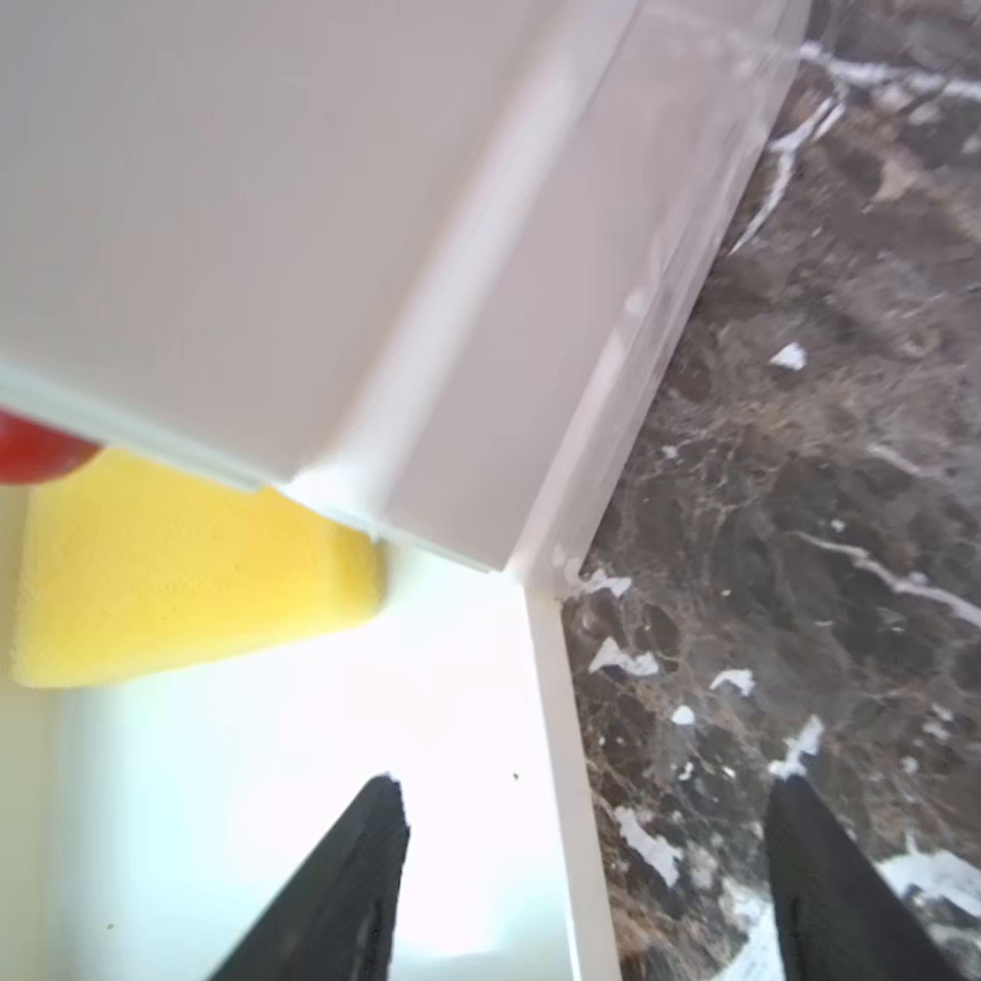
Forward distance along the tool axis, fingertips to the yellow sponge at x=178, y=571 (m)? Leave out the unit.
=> 0.098
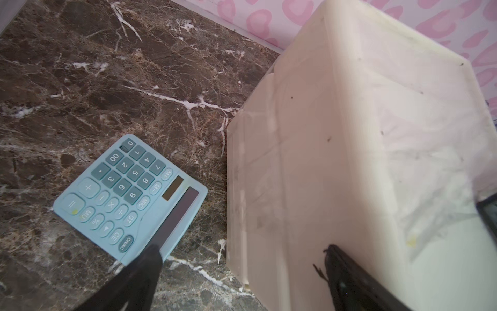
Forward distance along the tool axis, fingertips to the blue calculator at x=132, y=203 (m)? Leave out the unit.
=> 0.101
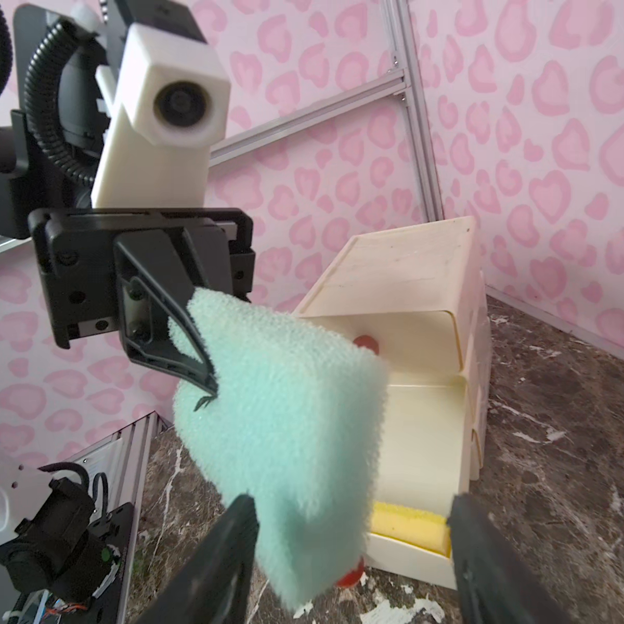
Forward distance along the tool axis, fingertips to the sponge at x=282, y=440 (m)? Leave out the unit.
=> 0.014
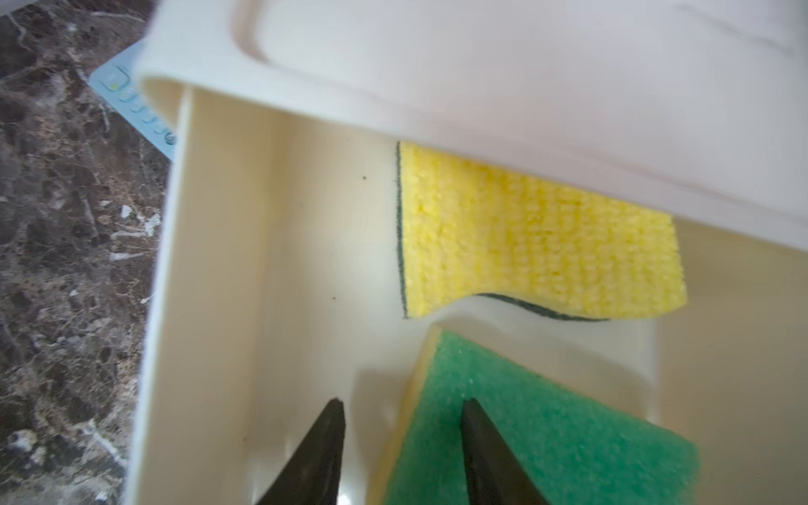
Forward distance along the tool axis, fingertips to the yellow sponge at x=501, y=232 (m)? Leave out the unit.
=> 0.030
